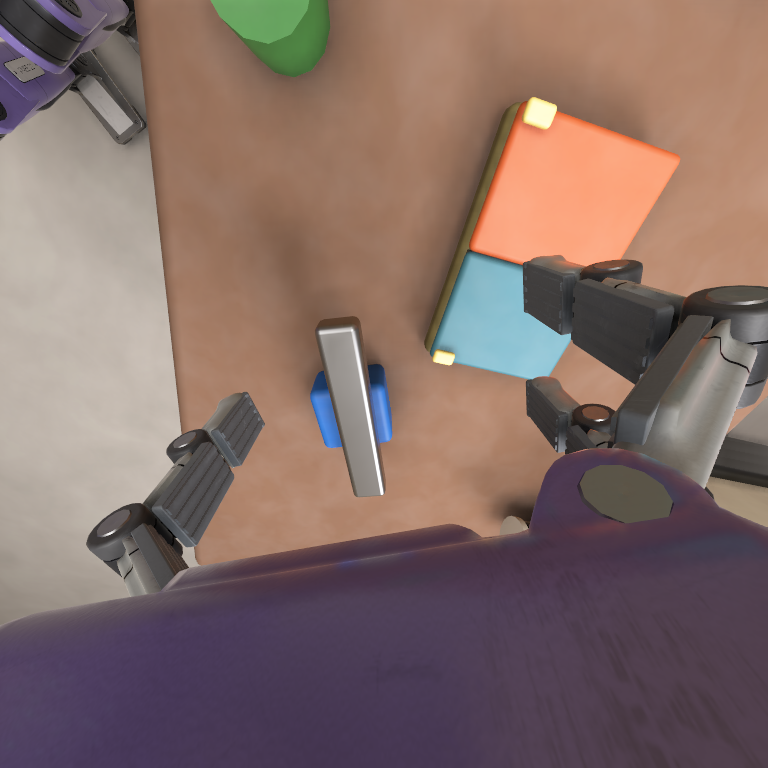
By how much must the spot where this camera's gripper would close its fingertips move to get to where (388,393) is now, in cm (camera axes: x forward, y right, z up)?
(21.9, 0.5, -1.4)

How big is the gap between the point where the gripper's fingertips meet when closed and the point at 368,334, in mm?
188

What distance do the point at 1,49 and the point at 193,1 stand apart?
73.7cm

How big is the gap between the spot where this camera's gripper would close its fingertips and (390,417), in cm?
19.9

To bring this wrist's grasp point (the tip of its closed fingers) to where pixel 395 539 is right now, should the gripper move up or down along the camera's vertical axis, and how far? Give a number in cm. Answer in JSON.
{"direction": "down", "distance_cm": 2.3}

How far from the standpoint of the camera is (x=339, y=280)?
0.298 metres

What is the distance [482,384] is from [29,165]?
1406 mm

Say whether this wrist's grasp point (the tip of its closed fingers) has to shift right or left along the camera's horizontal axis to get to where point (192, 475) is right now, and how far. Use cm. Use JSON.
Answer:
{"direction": "left", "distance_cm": 6.4}

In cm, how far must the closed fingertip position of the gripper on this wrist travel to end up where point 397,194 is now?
19.4

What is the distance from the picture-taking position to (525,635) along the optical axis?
0.075 ft

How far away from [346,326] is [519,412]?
252mm

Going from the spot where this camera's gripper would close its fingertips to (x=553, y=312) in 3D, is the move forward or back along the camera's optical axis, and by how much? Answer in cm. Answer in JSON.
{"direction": "back", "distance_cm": 4.1}

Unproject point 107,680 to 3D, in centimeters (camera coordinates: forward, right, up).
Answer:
(2.7, -2.4, -2.6)

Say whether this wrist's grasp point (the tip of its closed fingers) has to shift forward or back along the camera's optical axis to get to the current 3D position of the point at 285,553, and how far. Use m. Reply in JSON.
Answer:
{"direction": "back", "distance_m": 0.104}

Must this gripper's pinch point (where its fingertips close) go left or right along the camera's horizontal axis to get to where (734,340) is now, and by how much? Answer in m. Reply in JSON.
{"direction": "right", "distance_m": 0.063}

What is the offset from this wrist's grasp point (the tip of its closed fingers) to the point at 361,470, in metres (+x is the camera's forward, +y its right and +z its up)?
(0.174, -0.023, -0.091)

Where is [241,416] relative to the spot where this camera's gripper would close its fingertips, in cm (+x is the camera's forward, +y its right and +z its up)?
(-0.7, -6.4, -1.7)

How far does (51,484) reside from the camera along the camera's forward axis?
160.0 centimetres

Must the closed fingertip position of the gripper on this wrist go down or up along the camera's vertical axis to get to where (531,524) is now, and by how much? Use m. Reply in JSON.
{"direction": "down", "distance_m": 0.017}

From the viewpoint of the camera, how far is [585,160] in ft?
0.726
